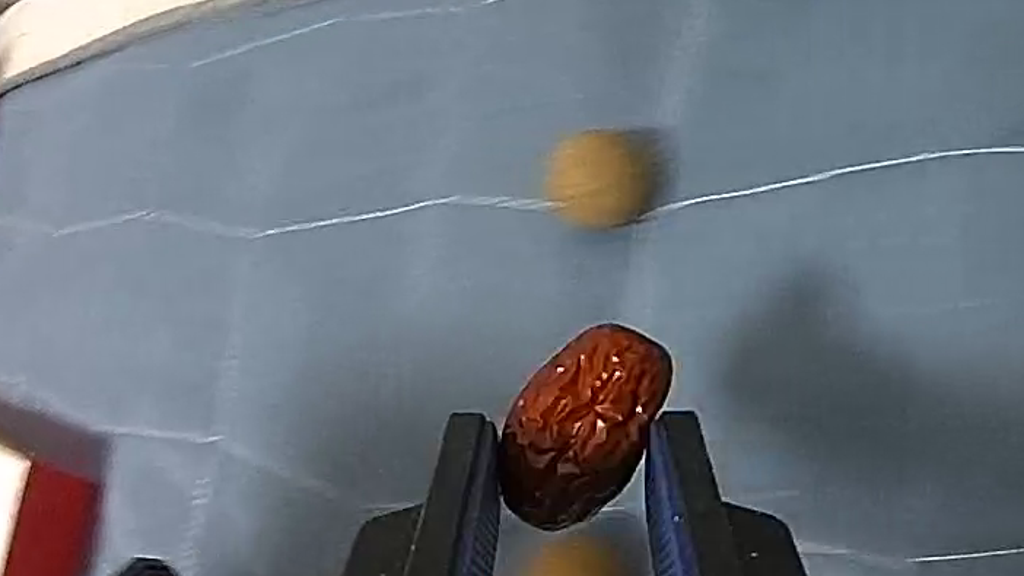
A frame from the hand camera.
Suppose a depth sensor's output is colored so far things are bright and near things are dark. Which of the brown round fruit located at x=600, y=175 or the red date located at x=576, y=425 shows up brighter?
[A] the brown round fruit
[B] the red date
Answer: A
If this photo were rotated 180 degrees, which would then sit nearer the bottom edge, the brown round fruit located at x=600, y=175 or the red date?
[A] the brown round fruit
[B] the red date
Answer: A
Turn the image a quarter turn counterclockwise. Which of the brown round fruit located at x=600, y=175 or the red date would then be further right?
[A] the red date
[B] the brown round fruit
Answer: A
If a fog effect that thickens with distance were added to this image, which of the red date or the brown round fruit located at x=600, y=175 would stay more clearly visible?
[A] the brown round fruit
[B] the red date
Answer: B
